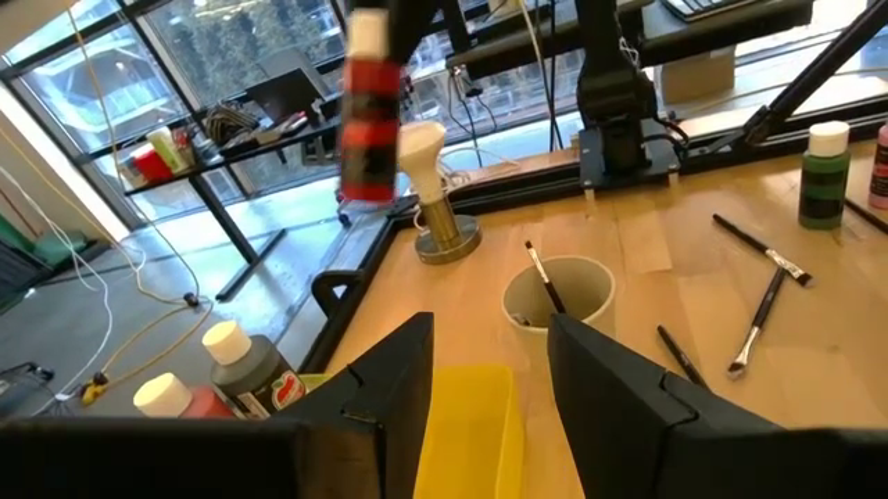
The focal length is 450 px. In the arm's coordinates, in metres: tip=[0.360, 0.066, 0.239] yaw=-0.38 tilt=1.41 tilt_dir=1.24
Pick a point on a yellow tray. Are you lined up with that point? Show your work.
Yellow tray: pixel (473, 444)
Going straight down, the gripper lands: below the picture
Gap right in the picture ≈ -0.067 m
Gap up in the picture ≈ 0.160 m
Picture right, in the arm's axes = (cos(yaw), sin(yaw)) = (cos(-0.38), sin(-0.38)) = (0.929, -0.371)
Picture up, in the arm's axes = (-sin(yaw), cos(yaw)) = (0.371, 0.929)
Move = gap right · picture right + gap up · picture up = -0.067 · (0.929, -0.371) + 0.160 · (0.371, 0.929) = (-0.003, 0.173) m
Target = tip + move = (0.360, 0.066) + (-0.003, 0.173) = (0.357, 0.239) m
Length of the move = √((-0.003)² + 0.173²) = 0.173 m
Lined up (within 0.02 m)? 0.173 ≥ 0.02, so no
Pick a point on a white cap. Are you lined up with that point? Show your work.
White cap: pixel (226, 341)
Going straight down, the gripper lands: below the picture
Gap right in the picture ≈ -0.206 m
Gap up in the picture ≈ 0.163 m
Picture right, in the arm's axes = (cos(yaw), sin(yaw)) = (cos(-0.38), sin(-0.38)) = (0.929, -0.371)
Picture up, in the arm's axes = (-sin(yaw), cos(yaw)) = (0.371, 0.929)
Move = gap right · picture right + gap up · picture up = -0.206 · (0.929, -0.371) + 0.163 · (0.371, 0.929) = (-0.131, 0.228) m
Target = tip + move = (0.360, 0.066) + (-0.131, 0.228) = (0.229, 0.294) m
Length of the move = √((-0.131)² + 0.228²) = 0.263 m
Lined up (within 0.02 m)? 0.263 ≥ 0.02, so no
